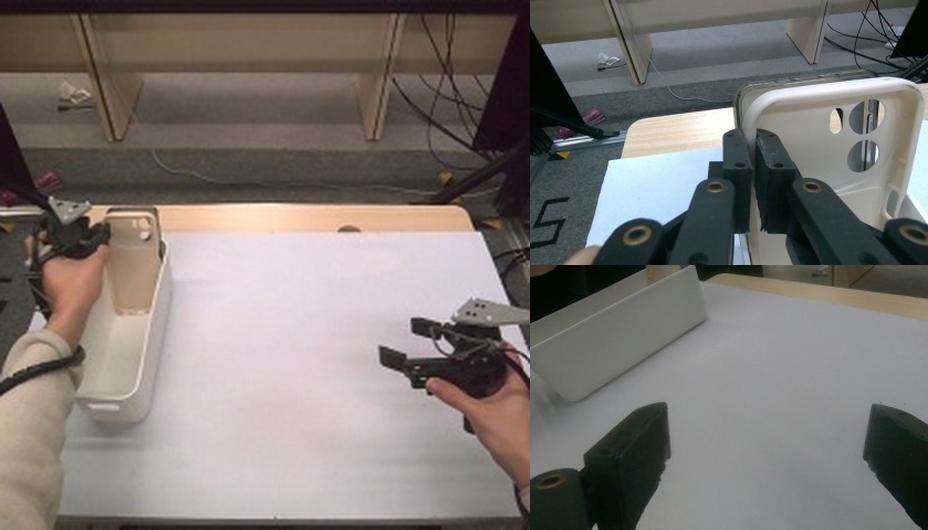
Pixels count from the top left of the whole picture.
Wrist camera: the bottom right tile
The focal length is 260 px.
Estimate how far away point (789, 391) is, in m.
0.291
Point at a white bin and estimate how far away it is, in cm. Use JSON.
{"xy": [609, 326], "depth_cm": 35.0}
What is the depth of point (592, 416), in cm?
33.8
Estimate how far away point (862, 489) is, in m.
0.199
